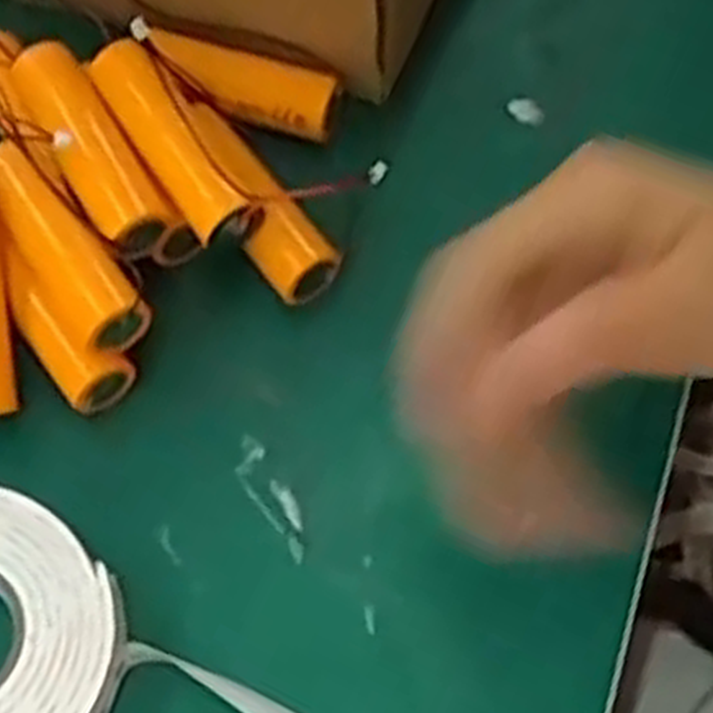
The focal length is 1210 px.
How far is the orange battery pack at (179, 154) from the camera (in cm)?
37.3
